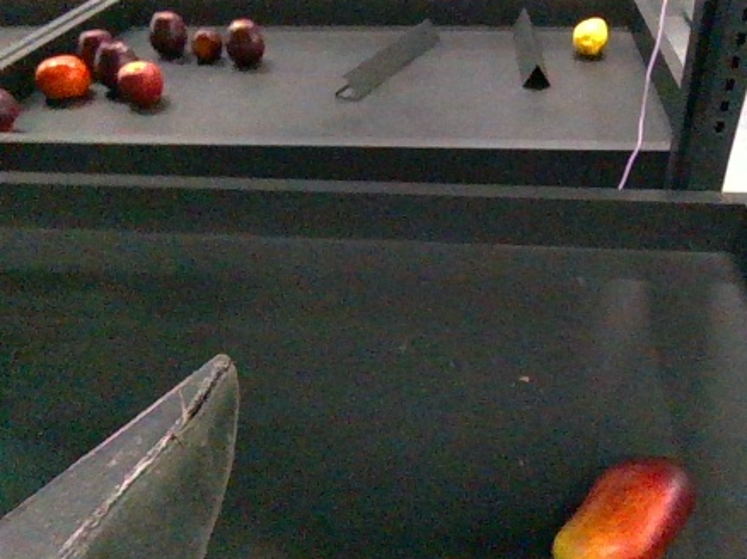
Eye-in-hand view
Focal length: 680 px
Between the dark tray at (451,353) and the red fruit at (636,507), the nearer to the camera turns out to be the red fruit.
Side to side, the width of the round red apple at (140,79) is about 7 cm.
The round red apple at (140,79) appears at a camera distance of 114 cm.
